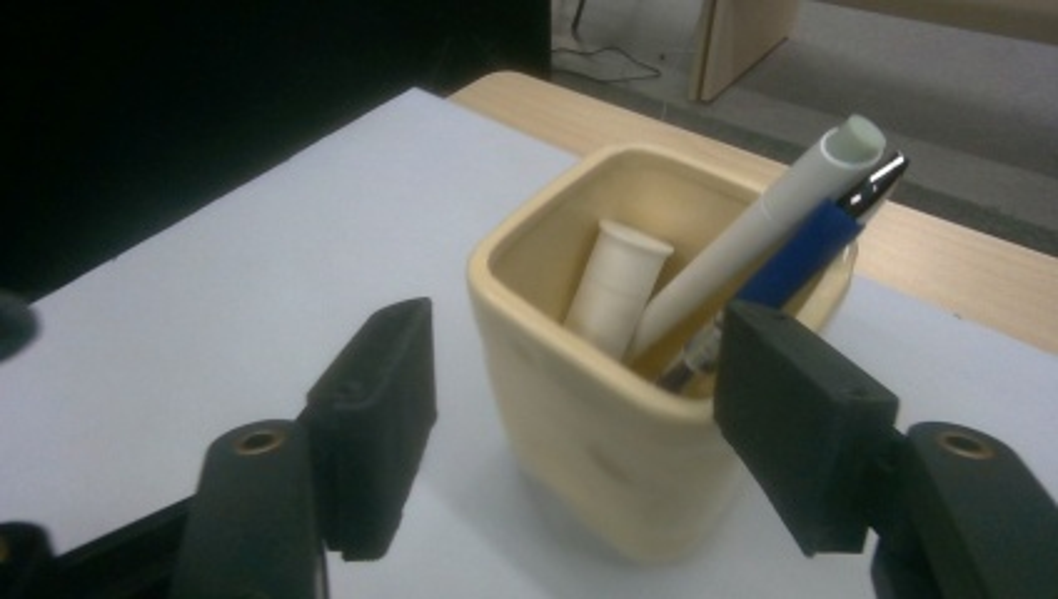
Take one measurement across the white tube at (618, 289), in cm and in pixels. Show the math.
Physical size ~ 2.2 cm
Endpoints: (584, 273), (645, 302)
Apparent size = sqrt((645 - 584)**2 + (302 - 273)**2) = 68 px
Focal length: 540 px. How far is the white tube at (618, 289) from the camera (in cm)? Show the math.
Distance from the camera = focal length * physical size / apparent size = 540 * 2.2 / 68 = 17.5 cm
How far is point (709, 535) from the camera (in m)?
0.20
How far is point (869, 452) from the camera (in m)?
0.07
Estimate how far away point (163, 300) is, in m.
0.31
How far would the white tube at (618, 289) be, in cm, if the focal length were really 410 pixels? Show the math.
Distance from the camera = focal length * physical size / apparent size = 410 * 2.2 / 68 = 13.3 cm
